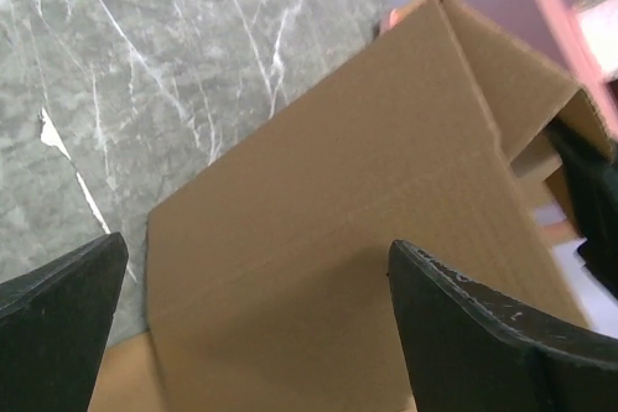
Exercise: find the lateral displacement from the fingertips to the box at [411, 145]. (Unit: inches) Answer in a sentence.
Relative to the jaws, the side-to-side position of the box at [411, 145] is 2.1 inches right.

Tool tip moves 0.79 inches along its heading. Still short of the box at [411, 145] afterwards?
Yes.

